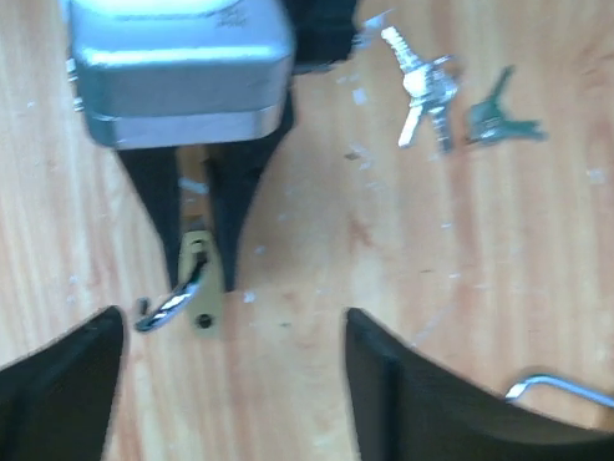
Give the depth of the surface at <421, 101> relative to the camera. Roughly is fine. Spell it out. Three hundred ten millimetres.
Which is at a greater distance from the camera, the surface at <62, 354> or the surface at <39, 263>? The surface at <39, 263>.
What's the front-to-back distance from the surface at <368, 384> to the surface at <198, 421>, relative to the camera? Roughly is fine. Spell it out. One hundred eighty millimetres.
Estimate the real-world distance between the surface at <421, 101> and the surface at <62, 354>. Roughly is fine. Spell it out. Two hundred fifty-six millimetres.
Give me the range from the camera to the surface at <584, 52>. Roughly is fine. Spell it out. Three hundred thirty-three millimetres.
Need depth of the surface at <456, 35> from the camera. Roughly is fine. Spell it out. Three hundred fourteen millimetres.
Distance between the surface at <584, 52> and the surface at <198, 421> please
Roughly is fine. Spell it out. Three hundred eight millimetres.
